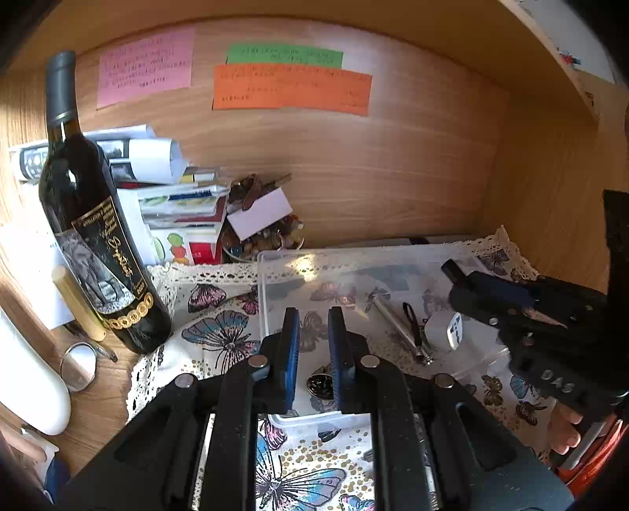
Which of the two, point (x=463, y=202) or point (x=320, y=153), is further from the camera?
point (x=463, y=202)

Which of the two, point (x=469, y=328) or point (x=348, y=341), is further from the camera?
point (x=469, y=328)

Which of the two, point (x=371, y=182) or point (x=268, y=201), is further from the camera?
point (x=371, y=182)

quick q: point (x=497, y=339) under 52cm from the cam? Reply YES or NO.
YES

